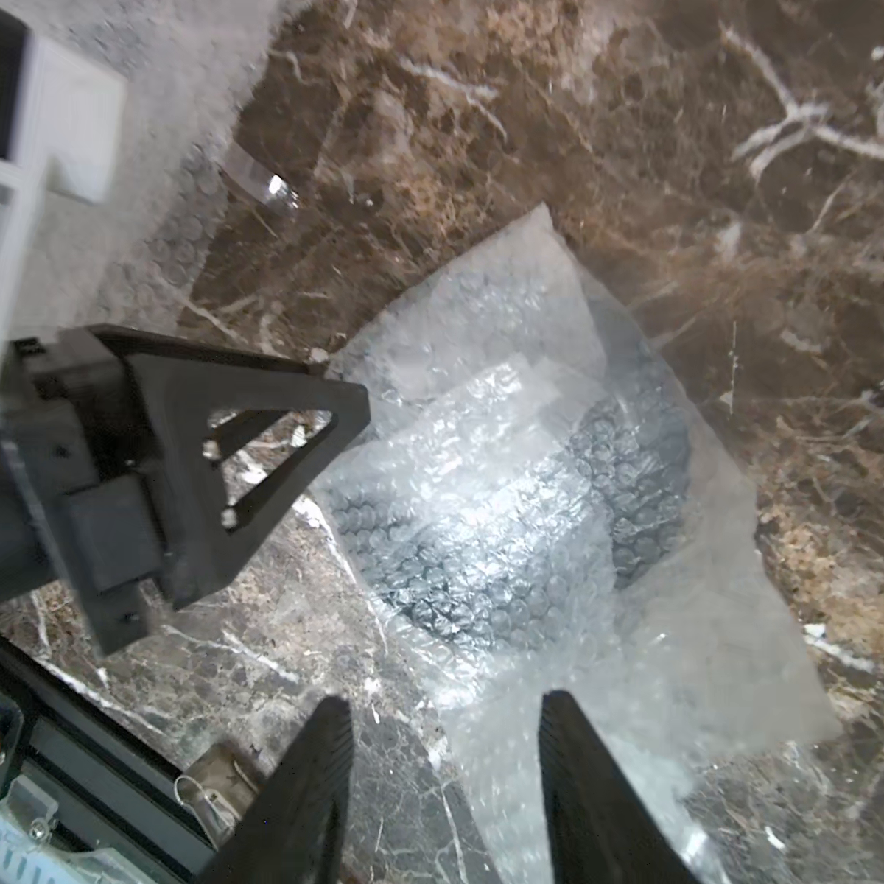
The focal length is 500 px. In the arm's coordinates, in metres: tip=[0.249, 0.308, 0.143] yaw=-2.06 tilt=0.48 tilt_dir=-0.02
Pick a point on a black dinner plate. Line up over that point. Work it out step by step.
Black dinner plate: pixel (626, 490)
Going straight down, the gripper lands at: (515, 547)
Gap right in the picture ≈ 0.046 m
Gap up in the picture ≈ 0.026 m
Picture right, in the arm's axes = (cos(yaw), sin(yaw)) = (cos(-2.06), sin(-2.06)) = (-0.470, -0.883)
Picture up, in the arm's axes = (-sin(yaw), cos(yaw)) = (0.883, -0.470)
Move = gap right × picture right + gap up × picture up = 0.046 × (-0.470, -0.883) + 0.026 × (0.883, -0.470) = (0.001, -0.053) m
Goal = tip + move = (0.249, 0.308) + (0.001, -0.053) = (0.250, 0.255) m
Length of the move = √(0.001² + (-0.053)²) = 0.053 m
Lined up already (within 0.02 m)? 0.053 ≥ 0.02, so no
